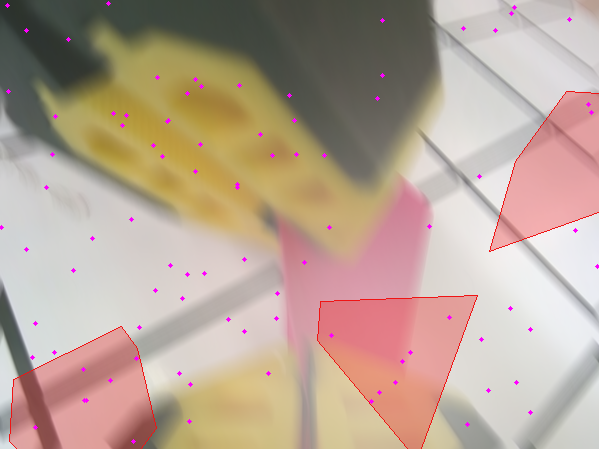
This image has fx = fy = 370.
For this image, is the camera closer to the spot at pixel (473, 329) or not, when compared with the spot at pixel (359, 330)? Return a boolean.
false
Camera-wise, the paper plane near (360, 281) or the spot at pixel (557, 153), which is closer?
paper plane near (360, 281)
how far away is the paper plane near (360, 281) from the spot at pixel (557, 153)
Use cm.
17.6
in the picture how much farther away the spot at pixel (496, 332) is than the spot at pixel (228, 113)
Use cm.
9.9
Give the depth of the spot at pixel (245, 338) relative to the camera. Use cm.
12.9
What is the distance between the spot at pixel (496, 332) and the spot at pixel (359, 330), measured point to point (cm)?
6.5
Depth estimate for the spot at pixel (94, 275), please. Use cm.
12.9
